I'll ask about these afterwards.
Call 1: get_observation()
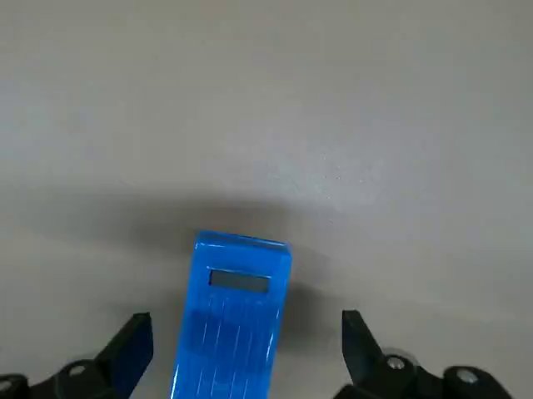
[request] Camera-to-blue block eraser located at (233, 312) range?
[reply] 167 mm
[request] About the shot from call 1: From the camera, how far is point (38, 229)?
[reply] 197 mm
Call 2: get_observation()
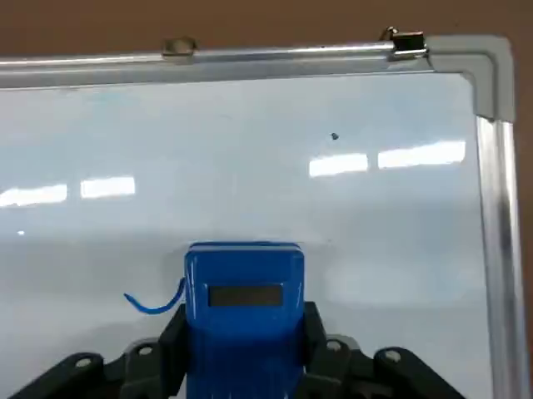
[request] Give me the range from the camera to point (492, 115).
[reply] 169 mm
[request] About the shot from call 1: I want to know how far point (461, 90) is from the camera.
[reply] 202 mm
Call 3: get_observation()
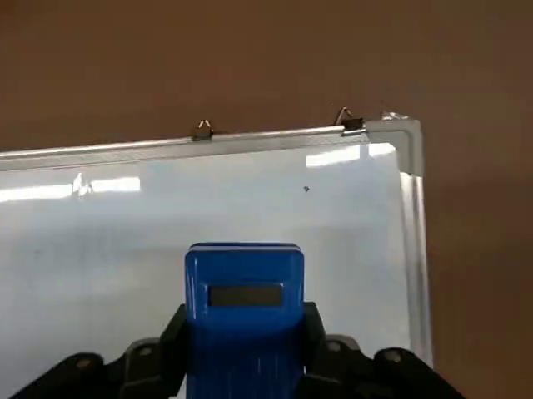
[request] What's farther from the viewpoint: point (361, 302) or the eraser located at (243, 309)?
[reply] point (361, 302)
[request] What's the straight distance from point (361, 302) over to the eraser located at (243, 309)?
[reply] 164 mm
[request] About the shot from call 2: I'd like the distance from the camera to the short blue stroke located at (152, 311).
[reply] 166 mm
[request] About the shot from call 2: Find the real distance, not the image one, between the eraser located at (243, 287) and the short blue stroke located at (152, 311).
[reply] 69 mm
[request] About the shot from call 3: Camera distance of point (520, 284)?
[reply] 274 mm
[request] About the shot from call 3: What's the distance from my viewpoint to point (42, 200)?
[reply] 254 mm
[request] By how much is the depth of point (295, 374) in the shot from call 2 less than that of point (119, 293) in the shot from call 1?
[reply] 71 mm
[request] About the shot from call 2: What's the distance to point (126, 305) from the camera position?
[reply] 166 mm
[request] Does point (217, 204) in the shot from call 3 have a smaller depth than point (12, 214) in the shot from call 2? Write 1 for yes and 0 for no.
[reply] 0
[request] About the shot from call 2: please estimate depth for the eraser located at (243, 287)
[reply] 125 mm
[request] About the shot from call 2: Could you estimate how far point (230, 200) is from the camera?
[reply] 168 mm
